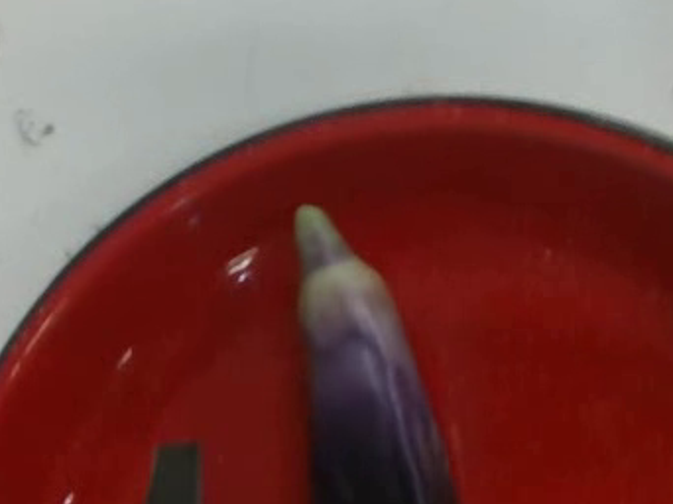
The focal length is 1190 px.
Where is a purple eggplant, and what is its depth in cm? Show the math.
Position in the image: (376, 424)
Opposite edges: (309, 449), (434, 424)
Apparent size = √((434 - 309)² + (449 - 424)²) = 127 px
Actual size ≈ 2.9 cm
Depth = focal length × actual size / apparent size = 1190 × 2.9 / 127 = 27.2 cm
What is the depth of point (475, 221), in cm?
29.4
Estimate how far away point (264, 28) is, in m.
0.342
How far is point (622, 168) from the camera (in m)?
0.263
